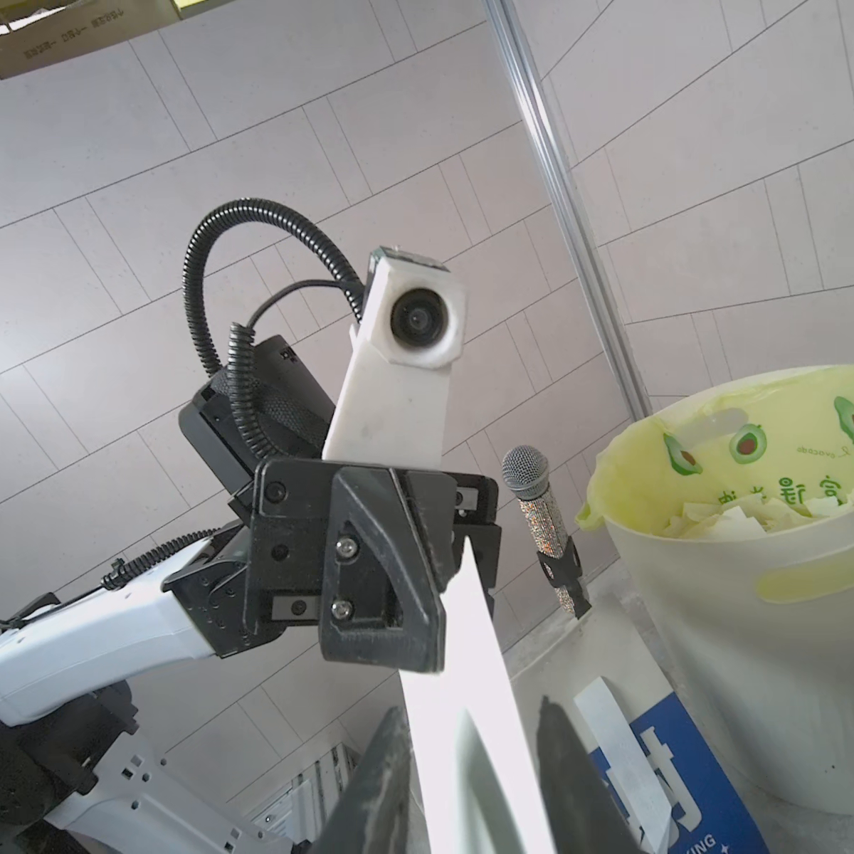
For the fingertips to be even with the bin at <773, 629>, the arm must advance 19.3cm.
Compared with the jaws, the bin at <773, 629> is off to the right.
